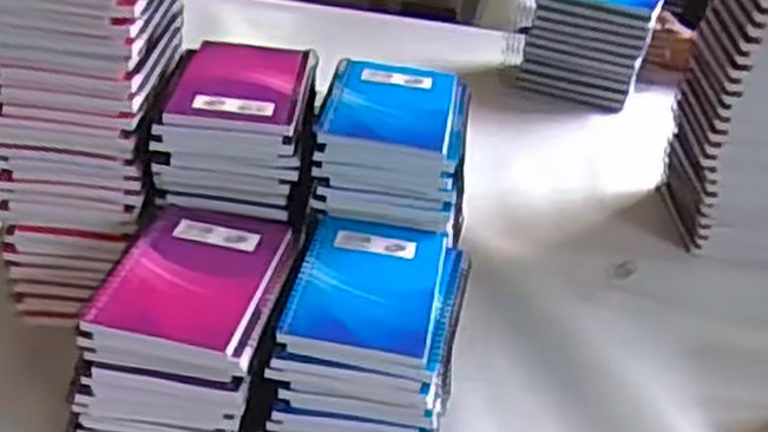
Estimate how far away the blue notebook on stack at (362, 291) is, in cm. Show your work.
Opposite edges: (295, 281), (437, 303)
Actual size ≈ 8.4 cm
Apparent size = √((437 - 295)² + (303 - 281)²) = 144 px
Focal length ≈ 940 px
Distance from the camera = focal length × actual size / apparent size = 940 × 8.4 / 144 = 54.8 cm
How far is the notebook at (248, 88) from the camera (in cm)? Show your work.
Opposite edges: (177, 79), (308, 92)
Actual size ≈ 8.9 cm
Apparent size = √((308 - 177)² + (92 - 79)²) = 132 px
Distance from the camera = focal length × actual size / apparent size = 940 × 8.9 / 132 = 63.4 cm
